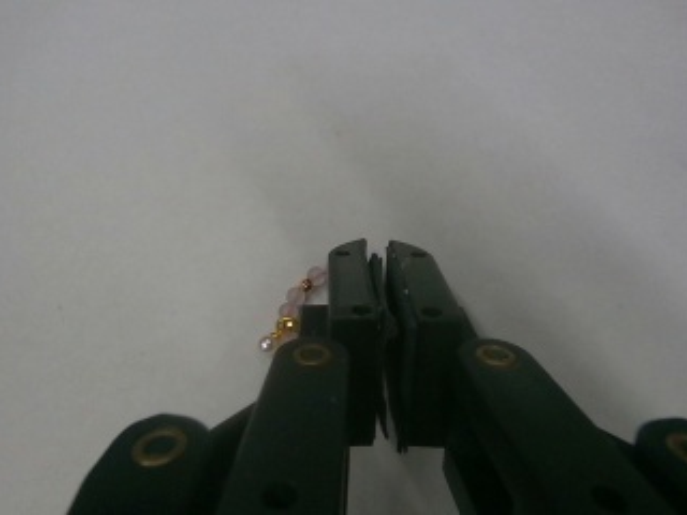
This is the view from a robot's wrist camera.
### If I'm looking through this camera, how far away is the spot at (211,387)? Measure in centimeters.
10.8 cm

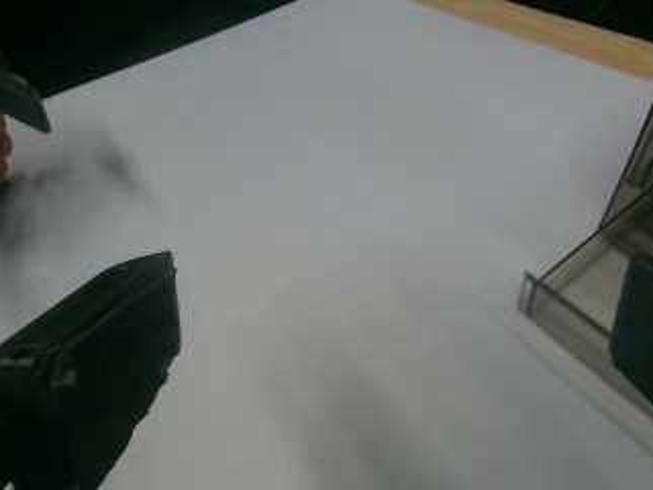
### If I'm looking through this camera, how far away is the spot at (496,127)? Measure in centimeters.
31.1 cm

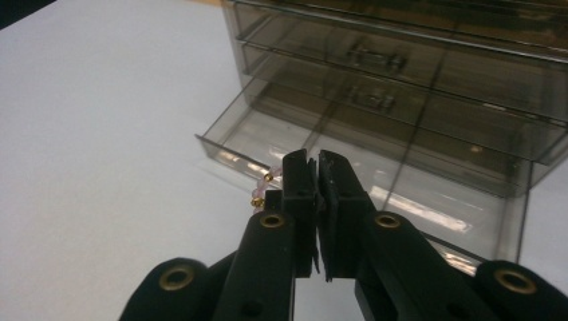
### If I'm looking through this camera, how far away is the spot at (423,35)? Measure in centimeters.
15.9 cm

